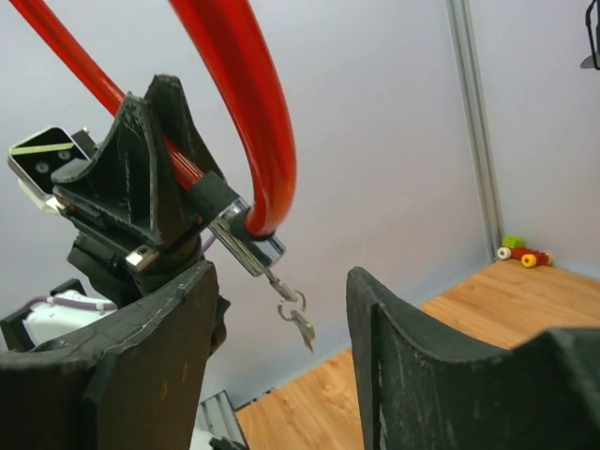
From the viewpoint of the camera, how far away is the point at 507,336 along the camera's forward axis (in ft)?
2.325

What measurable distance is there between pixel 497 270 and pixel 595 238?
0.197 m

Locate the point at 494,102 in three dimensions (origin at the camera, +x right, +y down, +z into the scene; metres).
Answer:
(0.412, -0.259, 0.851)

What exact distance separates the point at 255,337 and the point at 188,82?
0.492 m

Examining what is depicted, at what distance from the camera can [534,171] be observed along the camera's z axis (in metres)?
0.827

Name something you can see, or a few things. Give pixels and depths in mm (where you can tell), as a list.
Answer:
- barrel (257, 247): 206 mm
- key (302, 323)

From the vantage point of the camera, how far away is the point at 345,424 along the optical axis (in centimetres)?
64.0

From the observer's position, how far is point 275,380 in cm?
83.9

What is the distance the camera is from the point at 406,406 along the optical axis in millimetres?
70

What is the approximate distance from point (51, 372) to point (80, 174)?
0.217 meters

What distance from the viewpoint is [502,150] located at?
880 millimetres

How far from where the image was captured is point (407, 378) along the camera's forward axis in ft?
0.225

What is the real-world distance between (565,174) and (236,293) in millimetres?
670

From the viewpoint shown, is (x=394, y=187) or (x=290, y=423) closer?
(x=290, y=423)

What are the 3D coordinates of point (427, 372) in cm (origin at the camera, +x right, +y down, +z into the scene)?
(1.8, 2.1, 5.9)

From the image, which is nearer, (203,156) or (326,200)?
(203,156)

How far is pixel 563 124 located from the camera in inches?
28.92

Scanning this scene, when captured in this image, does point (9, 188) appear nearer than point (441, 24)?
Yes
